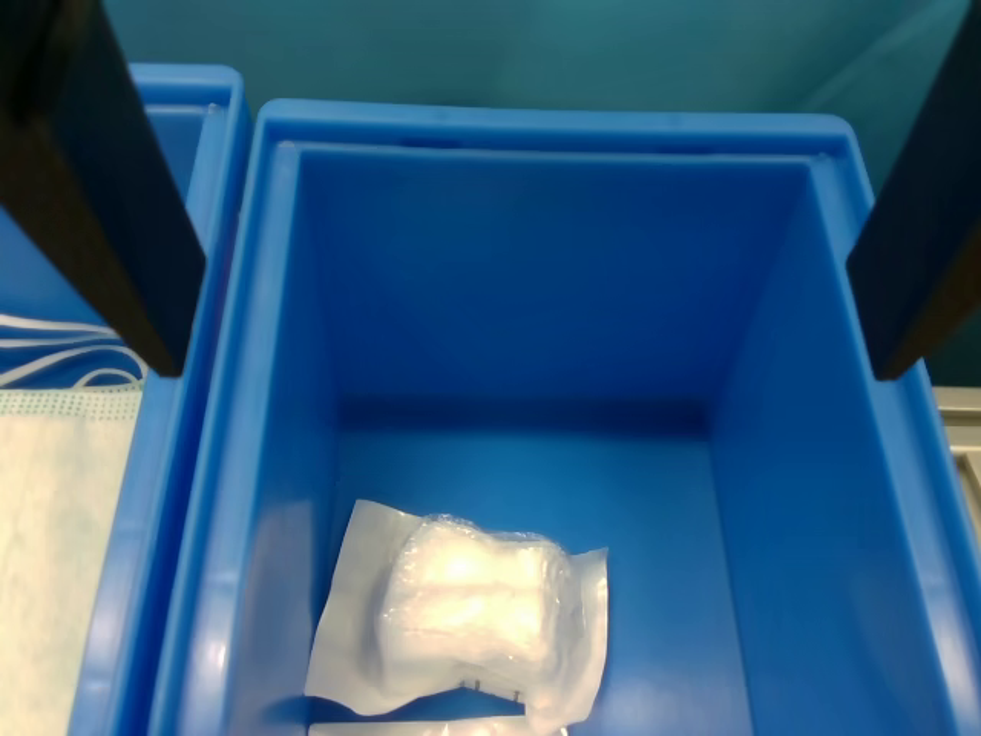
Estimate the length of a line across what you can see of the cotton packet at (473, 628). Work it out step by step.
Physical size ~ 8.5 cm
Edges: (328, 599), (605, 655)
Apparent size = sqrt((605 - 328)**2 + (655 - 599)**2) = 283 px
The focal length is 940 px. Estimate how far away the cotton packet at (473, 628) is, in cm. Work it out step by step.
Distance from the camera = focal length * physical size / apparent size = 940 * 8.5 / 283 = 28.2 cm
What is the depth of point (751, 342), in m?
0.295
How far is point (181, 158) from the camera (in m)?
0.246
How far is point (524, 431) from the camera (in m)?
0.342
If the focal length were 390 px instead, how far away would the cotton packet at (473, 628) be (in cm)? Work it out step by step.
Distance from the camera = focal length * physical size / apparent size = 390 * 8.5 / 283 = 11.7 cm
